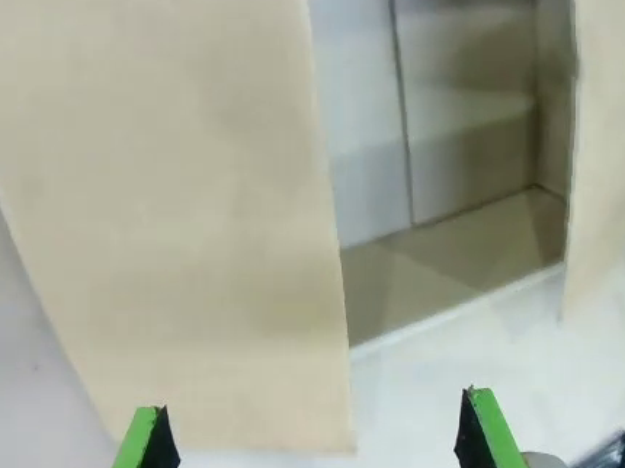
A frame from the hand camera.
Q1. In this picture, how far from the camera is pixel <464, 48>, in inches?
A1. approx. 13.3 in

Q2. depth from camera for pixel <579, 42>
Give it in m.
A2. approx. 0.193 m

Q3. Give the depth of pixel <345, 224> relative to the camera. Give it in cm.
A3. approx. 36.0 cm

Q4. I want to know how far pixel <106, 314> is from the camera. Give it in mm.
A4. approx. 195 mm

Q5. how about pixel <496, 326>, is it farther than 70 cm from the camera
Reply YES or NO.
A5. NO

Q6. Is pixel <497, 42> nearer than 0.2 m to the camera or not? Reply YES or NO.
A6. NO

